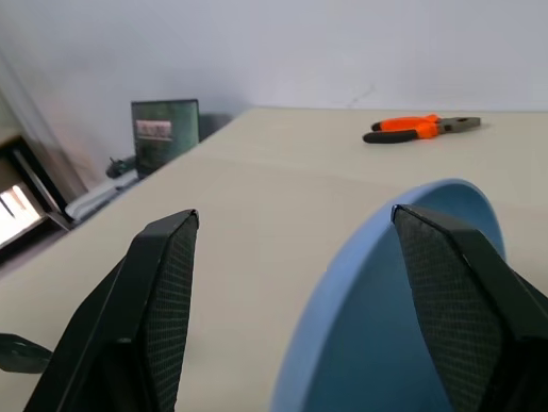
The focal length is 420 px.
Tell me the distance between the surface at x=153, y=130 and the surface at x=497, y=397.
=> 108.1 cm
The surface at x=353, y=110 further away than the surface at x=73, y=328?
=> Yes
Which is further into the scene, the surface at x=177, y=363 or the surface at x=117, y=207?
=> The surface at x=117, y=207
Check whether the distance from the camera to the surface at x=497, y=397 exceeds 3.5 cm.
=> Yes
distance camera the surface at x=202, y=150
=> 79.1 cm
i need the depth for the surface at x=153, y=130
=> 106.8 cm
